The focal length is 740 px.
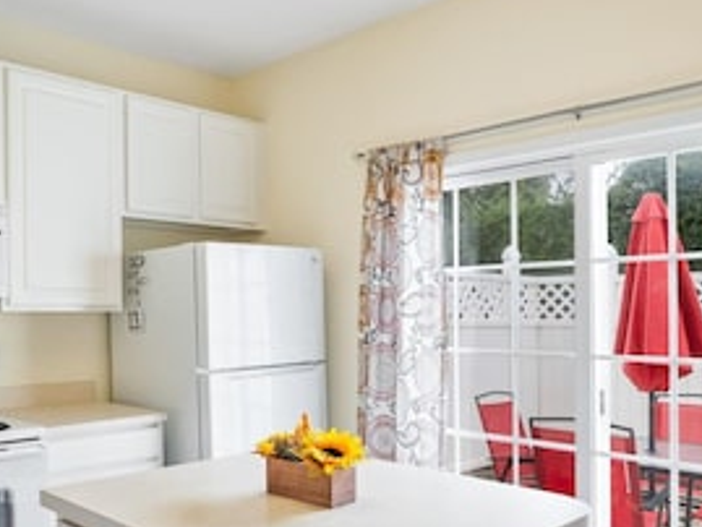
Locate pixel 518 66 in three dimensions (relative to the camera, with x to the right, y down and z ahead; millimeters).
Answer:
(609, -754, 3107)

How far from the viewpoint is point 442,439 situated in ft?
10.4

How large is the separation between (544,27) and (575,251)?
2.82ft

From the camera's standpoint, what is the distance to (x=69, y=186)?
3.04m

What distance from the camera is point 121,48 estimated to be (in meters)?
3.60

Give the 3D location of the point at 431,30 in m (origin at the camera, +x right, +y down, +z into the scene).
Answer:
(0.31, -0.99, 3.37)

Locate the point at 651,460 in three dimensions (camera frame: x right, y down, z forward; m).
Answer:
(1.02, 0.71, 2.81)

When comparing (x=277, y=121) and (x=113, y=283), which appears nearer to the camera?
(x=113, y=283)

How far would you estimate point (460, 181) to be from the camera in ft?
10.8

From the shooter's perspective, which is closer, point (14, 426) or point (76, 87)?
point (14, 426)

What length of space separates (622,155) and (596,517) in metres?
1.33

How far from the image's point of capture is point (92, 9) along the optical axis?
3136 mm

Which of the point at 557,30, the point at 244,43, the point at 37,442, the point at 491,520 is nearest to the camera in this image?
the point at 491,520

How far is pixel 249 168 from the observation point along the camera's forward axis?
154 inches

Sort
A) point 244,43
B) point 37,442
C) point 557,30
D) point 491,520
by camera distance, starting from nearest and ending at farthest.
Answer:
point 491,520 → point 37,442 → point 557,30 → point 244,43

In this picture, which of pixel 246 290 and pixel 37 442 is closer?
pixel 37 442

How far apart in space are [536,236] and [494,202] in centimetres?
23

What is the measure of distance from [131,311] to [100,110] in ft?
3.02

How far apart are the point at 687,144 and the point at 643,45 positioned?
373 mm

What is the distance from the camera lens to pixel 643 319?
2832 millimetres

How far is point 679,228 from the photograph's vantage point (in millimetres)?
2796

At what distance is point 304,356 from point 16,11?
2009 millimetres

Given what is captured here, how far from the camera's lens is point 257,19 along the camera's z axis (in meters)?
3.41
